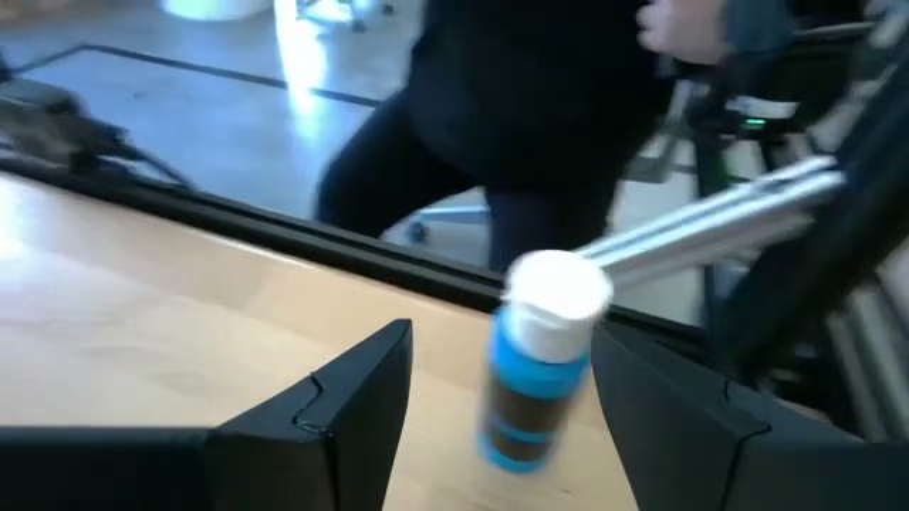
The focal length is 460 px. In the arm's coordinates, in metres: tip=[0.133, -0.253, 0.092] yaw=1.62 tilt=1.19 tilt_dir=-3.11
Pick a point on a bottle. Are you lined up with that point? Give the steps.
Bottle: at (533, 375)
Going straight down, the gripper lands at: (473, 506)
Offset right in the image ~ 0.014 m
Offset up in the image ~ 0.011 m
Image right, in the arm's axes = (cos(yaw), sin(yaw)) = (cos(1.62), sin(1.62)) = (-0.049, 0.999)
Image up, in the arm's axes = (-sin(yaw), cos(yaw)) = (-0.999, -0.049)
Move = offset right * image right + offset up * image up = 0.014 * (-0.049, 0.999) + 0.011 * (-0.999, -0.049) = (-0.012, 0.013) m
New position = tip + move = (0.133, -0.253) + (-0.012, 0.013) = (0.121, -0.240) m
Distance to move = sqrt((-0.012)**2 + 0.013**2) = 0.018 m
Lined up (within 0.02 m)? 0.018 < 0.02, so yes
